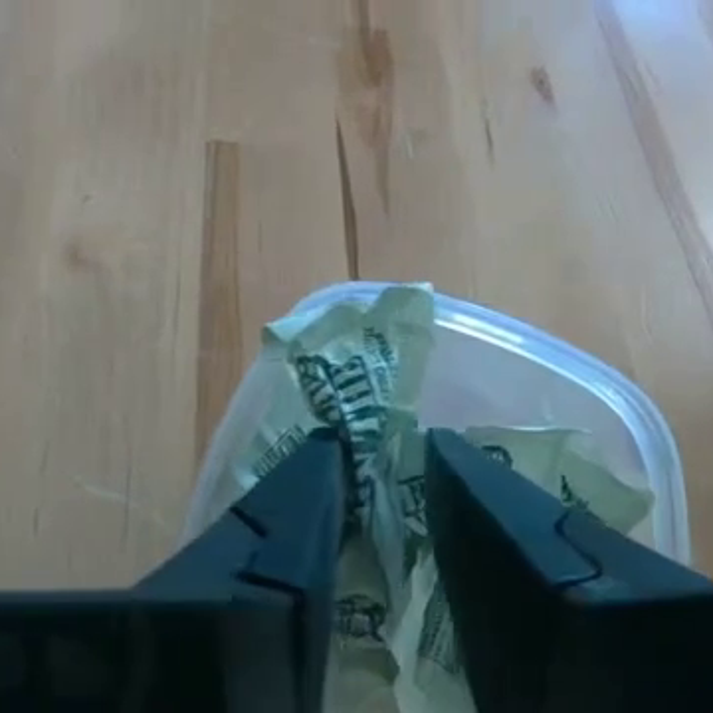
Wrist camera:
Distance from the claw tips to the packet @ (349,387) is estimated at 1.5 centimetres.
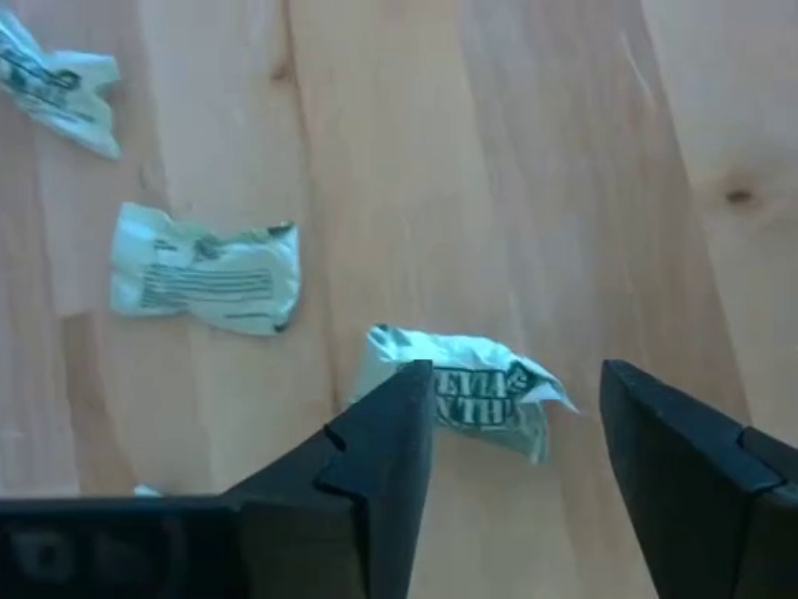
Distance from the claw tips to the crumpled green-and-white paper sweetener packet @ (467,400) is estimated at 1.9 centimetres.
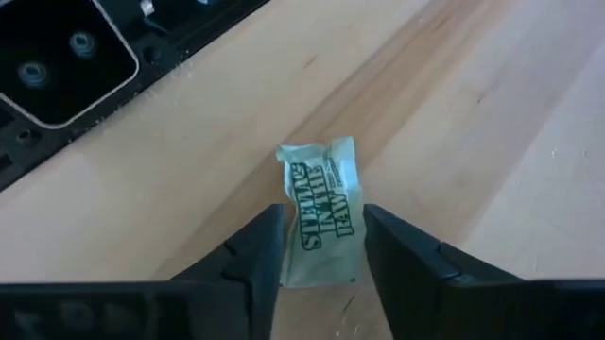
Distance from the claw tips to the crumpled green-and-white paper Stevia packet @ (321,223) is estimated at 0.6 centimetres.
